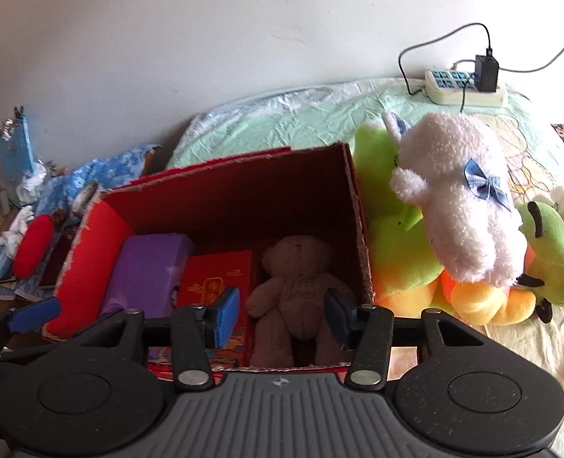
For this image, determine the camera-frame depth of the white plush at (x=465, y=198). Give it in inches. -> ~5 inches
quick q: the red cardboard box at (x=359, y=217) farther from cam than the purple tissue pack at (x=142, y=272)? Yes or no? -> no
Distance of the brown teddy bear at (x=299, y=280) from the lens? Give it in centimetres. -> ~27 centimetres
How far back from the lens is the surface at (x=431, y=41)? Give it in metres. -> ~0.45 metres
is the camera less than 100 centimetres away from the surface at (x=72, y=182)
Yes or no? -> yes
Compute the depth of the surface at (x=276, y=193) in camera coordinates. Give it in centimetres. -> ~30 centimetres
